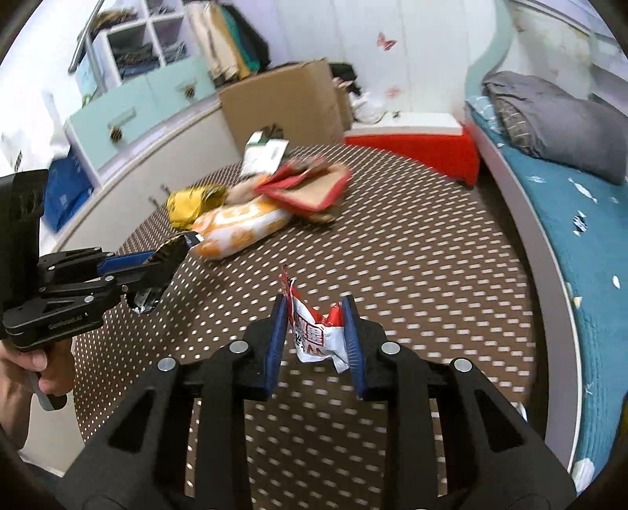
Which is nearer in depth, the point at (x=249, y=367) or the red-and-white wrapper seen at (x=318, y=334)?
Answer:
The point at (x=249, y=367)
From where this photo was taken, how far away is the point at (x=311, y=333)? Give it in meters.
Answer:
0.115 meters
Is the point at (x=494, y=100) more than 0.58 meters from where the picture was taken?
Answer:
Yes
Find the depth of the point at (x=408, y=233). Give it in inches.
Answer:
8.4 inches
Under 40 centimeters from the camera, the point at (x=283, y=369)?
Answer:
Yes
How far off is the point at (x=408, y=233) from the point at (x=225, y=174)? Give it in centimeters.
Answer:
34.1 centimeters
